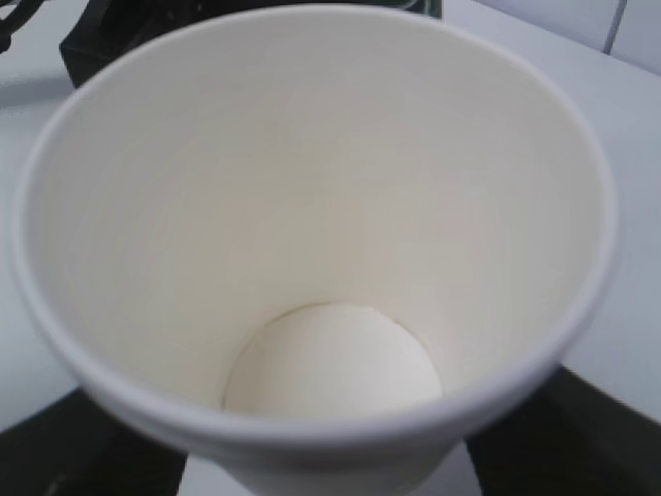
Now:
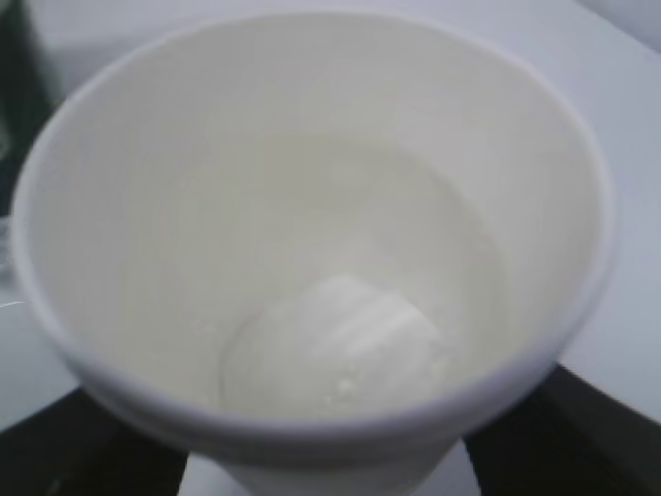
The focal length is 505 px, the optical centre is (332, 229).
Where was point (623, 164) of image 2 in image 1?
out of view
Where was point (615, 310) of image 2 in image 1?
out of view
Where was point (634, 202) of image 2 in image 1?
out of view
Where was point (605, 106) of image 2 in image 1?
out of view
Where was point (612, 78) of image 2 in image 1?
out of view
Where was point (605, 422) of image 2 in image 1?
on the gripper
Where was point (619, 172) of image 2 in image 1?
out of view
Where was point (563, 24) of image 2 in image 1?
out of view
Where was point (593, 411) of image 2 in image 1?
on the gripper
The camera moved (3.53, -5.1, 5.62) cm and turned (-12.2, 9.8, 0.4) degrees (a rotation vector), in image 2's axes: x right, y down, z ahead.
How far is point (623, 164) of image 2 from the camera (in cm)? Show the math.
Same point in image 1: out of view, so can't triangulate
Estimated depth ≈ 25.8 cm
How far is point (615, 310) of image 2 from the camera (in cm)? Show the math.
Same point in image 1: out of view, so can't triangulate
Estimated depth ≈ 19.7 cm
